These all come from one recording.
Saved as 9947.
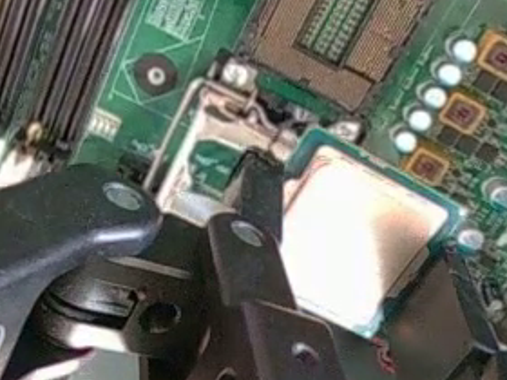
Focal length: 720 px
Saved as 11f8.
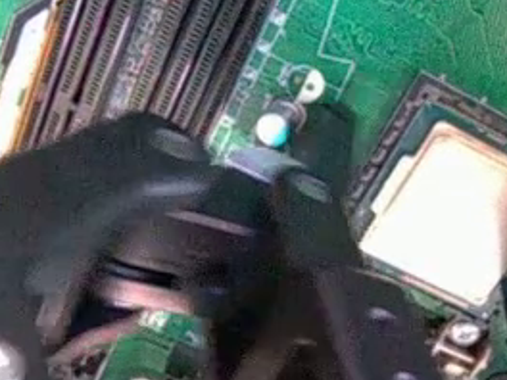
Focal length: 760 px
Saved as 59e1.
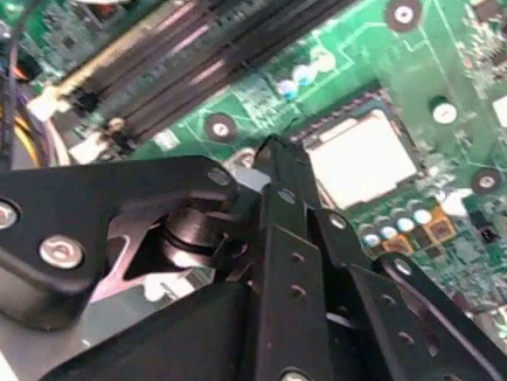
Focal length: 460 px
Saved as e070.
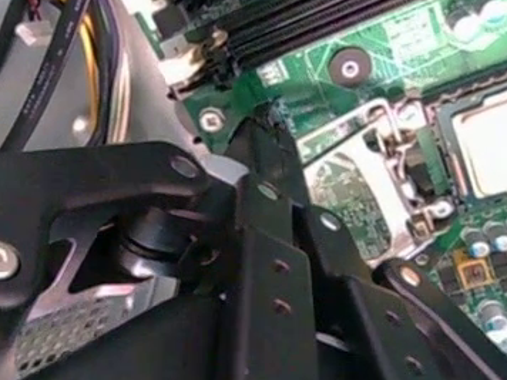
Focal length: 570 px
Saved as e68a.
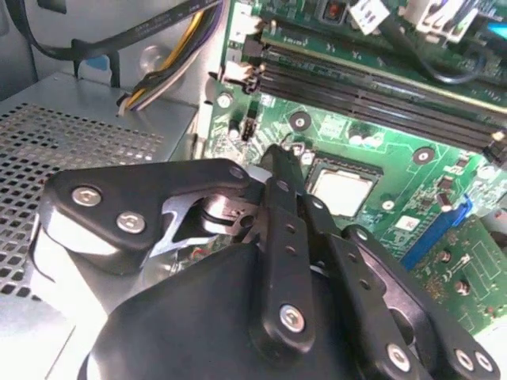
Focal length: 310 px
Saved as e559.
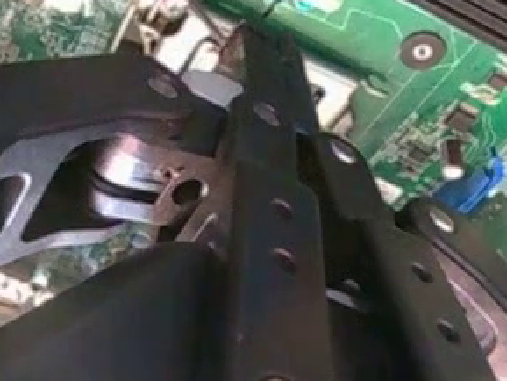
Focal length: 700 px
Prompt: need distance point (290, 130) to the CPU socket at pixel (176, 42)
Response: That's roughly 3.0 in.

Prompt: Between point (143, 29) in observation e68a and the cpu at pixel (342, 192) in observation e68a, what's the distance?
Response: Estimated: 5.5 in.

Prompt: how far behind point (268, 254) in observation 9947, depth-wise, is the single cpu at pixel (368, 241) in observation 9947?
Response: The single cpu at pixel (368, 241) in observation 9947 sits 1.5 in further back.

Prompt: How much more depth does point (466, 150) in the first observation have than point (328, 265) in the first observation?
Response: Around 2.6 in deeper.

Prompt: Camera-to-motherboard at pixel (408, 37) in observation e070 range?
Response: Estimated at 6.2 in.

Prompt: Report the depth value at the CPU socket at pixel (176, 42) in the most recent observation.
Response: It's about 7.2 in away.

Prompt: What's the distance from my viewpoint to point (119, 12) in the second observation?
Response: 5.5 in, roughly.

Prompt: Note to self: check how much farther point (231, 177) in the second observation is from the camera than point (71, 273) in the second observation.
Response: It's 0.9 in farther away.

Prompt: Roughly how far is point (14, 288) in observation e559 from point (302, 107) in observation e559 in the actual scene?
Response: About 6.9 in apart.

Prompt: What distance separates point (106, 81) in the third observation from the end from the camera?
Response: It's roughly 6.2 in from the lens.

